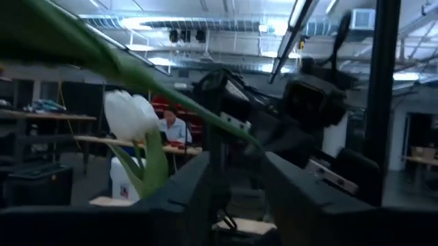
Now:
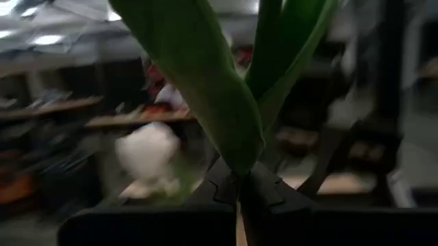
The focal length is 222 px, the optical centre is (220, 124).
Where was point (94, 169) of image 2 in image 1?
[66, 185]
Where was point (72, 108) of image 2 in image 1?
[65, 120]
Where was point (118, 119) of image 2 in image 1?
[108, 140]
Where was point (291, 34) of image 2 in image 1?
moved
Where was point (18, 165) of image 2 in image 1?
out of view
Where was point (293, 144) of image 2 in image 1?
moved
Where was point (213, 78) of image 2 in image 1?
moved
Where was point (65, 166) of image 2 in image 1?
[37, 174]
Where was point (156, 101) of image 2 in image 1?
hidden
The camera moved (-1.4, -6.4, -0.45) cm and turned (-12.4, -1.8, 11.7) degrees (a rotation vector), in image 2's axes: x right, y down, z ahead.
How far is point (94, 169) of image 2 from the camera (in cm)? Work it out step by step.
In image 1: (66, 185)
Lens distortion: small
Corrected for the turn = (66, 185) rotated by (12.4, 1.8, -11.7) degrees = (93, 162)
Shift in y = 162 − 169 = -7 px, too small to triangulate
Depth ≈ 224.0 cm
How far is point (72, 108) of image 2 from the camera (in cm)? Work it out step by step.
In image 1: (65, 120)
Lens distortion: small
Corrected for the turn = (65, 120) rotated by (12.4, 1.8, -11.7) degrees = (71, 103)
Shift in y = 103 − 108 = -5 px, too small to triangulate
Depth ≈ 316.4 cm
